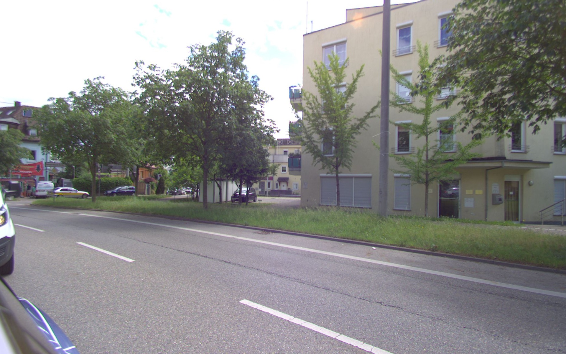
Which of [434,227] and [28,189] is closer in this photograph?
[434,227]

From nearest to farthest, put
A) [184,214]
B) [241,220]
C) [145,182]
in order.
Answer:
[241,220]
[184,214]
[145,182]

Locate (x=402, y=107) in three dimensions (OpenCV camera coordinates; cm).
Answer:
(618, -331, 1468)

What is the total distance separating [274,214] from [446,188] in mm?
10162

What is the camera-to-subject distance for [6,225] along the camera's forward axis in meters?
4.58

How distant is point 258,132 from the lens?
13886 mm

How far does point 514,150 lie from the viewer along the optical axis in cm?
1556

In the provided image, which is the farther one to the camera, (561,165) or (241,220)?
(561,165)

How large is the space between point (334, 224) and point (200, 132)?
709 cm

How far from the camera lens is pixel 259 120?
13242 mm

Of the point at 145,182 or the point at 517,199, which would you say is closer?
the point at 517,199

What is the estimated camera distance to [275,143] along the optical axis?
43.9ft

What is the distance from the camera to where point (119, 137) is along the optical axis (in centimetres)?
2010

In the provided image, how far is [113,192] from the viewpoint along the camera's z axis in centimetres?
3823

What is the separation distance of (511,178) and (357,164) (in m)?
7.95

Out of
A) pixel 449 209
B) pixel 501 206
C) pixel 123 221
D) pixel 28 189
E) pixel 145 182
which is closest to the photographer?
pixel 123 221

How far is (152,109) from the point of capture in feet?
39.1

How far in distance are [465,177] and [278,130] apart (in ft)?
33.5

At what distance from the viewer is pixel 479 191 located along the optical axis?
15.2m

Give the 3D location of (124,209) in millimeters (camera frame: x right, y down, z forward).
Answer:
(-8959, 1876, 17057)

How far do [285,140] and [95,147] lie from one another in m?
35.8

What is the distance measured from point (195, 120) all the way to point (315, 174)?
10481 mm

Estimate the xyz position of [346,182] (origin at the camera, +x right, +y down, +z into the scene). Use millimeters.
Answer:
(4445, 398, 19263)
